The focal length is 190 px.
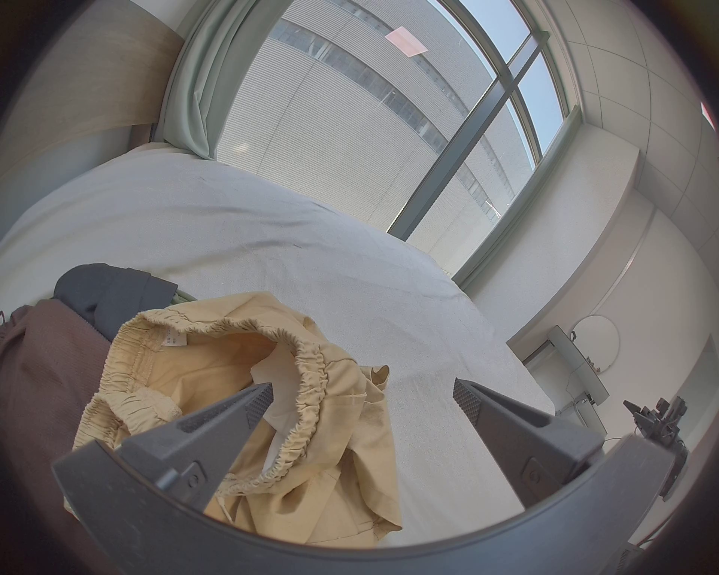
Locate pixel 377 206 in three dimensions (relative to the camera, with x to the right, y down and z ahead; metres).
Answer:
(0.130, -0.575, 1.309)

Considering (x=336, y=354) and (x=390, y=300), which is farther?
(x=390, y=300)

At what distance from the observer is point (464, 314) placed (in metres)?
0.859

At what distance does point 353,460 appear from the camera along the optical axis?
143 millimetres

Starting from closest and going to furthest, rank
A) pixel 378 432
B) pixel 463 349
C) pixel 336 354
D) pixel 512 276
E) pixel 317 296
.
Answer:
pixel 336 354 → pixel 378 432 → pixel 317 296 → pixel 463 349 → pixel 512 276

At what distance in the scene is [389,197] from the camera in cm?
129.3

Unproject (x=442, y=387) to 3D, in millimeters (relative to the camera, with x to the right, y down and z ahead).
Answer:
(175, 209, 359)

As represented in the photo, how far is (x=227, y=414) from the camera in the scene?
5.4 centimetres

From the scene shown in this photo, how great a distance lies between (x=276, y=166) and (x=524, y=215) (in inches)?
86.63

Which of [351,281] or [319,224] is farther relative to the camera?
[319,224]

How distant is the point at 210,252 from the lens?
11.04 inches

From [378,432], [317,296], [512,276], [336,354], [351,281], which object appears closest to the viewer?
[336,354]

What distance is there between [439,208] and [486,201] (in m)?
0.575

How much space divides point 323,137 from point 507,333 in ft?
7.176

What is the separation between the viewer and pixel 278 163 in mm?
882

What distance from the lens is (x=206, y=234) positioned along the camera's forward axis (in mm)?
302

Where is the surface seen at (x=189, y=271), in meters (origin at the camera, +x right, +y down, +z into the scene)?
(-0.249, -0.024, 0.228)

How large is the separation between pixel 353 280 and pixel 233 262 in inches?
11.27

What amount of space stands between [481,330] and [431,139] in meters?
1.249

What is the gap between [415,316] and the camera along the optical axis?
537 millimetres

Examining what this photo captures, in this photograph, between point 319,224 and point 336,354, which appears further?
point 319,224

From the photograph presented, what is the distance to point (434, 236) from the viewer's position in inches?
61.40

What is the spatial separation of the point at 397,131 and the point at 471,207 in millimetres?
944
